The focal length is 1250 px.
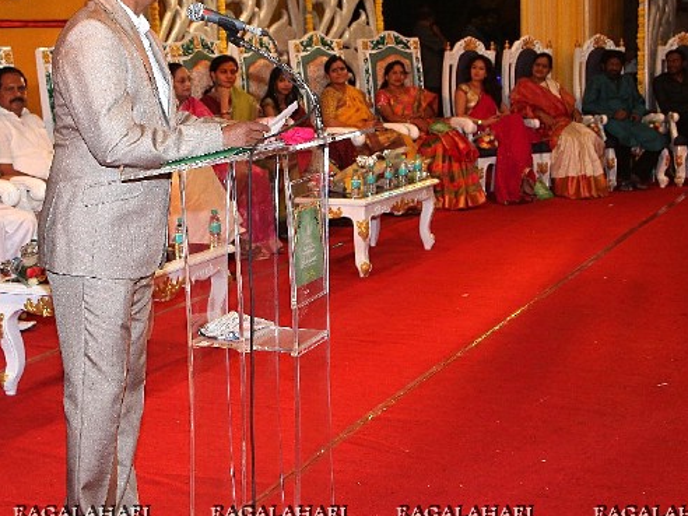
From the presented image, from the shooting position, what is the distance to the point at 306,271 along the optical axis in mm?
2593

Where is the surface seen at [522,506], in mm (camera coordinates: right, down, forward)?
(433, 605, 3112)

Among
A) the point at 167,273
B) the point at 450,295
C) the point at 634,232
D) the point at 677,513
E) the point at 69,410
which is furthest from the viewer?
the point at 634,232

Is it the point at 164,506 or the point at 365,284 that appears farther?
the point at 365,284

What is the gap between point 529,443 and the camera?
3570 mm

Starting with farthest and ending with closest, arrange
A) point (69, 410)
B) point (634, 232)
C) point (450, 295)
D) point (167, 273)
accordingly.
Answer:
1. point (634, 232)
2. point (450, 295)
3. point (167, 273)
4. point (69, 410)

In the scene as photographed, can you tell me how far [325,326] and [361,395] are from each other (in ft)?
4.56

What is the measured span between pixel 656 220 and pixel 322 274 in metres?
4.96

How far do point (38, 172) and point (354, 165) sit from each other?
4.96 feet

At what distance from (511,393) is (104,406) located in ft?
6.13

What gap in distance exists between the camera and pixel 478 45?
8.44 meters

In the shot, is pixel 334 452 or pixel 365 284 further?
pixel 365 284

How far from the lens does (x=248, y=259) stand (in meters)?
2.45

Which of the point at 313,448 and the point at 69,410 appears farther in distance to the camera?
the point at 313,448

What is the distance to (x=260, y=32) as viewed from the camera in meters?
2.20

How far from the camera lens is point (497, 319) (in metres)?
5.00

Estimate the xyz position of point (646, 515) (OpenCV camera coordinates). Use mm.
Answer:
(721, 612, 3063)

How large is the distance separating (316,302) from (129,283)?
0.42m

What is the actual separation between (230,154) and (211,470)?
46.9 inches

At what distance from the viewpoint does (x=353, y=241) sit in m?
6.60

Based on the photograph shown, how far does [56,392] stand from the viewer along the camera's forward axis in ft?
13.4

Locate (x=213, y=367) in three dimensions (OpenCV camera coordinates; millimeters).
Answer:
(-303, 252, 2893)

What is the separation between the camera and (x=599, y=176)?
26.9 feet
